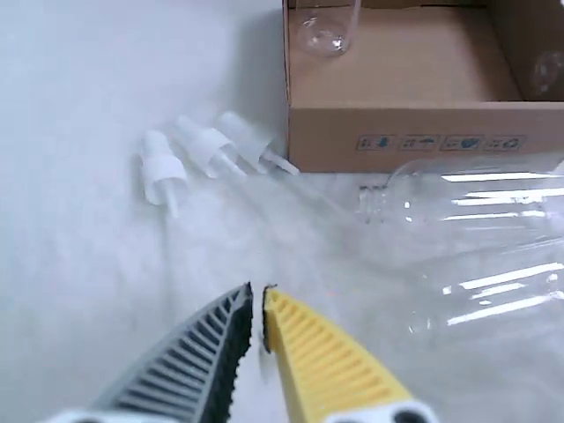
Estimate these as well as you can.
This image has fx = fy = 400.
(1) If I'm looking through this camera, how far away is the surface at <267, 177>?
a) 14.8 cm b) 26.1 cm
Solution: b)
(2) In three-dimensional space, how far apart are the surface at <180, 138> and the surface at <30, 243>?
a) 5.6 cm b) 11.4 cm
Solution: b)
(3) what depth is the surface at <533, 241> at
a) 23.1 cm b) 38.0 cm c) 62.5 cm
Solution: a)
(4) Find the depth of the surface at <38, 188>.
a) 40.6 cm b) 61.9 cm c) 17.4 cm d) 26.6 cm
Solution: d)
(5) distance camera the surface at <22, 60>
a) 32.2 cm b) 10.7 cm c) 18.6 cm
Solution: a)
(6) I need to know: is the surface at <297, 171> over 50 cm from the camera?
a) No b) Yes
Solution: a)
